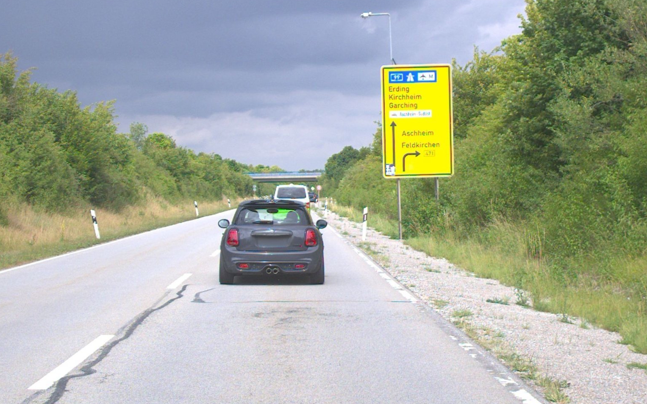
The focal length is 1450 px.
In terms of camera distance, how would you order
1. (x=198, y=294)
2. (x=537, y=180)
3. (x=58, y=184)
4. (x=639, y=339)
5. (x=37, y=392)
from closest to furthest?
(x=37, y=392), (x=639, y=339), (x=198, y=294), (x=537, y=180), (x=58, y=184)

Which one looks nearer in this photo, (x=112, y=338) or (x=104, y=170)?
(x=112, y=338)

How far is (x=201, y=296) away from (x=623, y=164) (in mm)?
11285

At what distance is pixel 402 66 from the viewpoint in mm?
49508

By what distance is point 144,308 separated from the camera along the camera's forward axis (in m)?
18.8

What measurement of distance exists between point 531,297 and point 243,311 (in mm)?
6151

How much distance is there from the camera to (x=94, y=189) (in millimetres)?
72998

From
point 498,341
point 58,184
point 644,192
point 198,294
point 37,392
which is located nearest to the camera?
point 37,392

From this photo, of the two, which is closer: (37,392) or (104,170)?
(37,392)

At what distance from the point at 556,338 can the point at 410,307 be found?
11.3ft

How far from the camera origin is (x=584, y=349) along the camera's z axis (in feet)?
49.7

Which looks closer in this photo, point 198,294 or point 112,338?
point 112,338

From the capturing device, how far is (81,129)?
73.4 metres

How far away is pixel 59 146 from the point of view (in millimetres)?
62124

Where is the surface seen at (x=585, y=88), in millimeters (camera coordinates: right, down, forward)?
(6058, -2611, 33635)

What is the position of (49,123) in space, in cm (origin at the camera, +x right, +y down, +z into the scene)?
(-1163, -332, 6148)

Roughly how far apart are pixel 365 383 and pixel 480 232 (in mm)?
33752

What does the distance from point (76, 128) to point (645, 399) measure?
216 ft

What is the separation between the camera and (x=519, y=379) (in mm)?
11871

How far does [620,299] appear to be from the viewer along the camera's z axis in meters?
21.8

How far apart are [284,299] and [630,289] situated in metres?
6.61

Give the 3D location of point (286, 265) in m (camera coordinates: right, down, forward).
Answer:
(-0.58, 0.99, 22.66)

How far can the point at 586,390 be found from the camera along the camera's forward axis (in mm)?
11419
